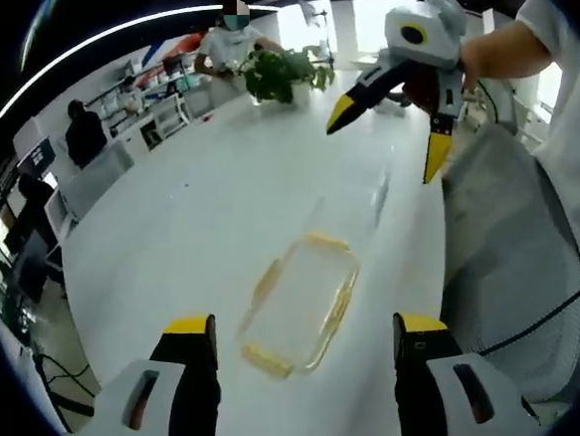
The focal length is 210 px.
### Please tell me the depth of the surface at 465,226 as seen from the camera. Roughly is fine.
267 millimeters

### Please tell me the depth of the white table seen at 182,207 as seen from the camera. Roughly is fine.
442 millimeters

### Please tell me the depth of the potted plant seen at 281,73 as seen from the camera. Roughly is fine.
635 millimeters

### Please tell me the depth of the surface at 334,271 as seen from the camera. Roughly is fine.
273 millimeters

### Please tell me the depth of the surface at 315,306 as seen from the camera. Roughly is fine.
244 millimeters

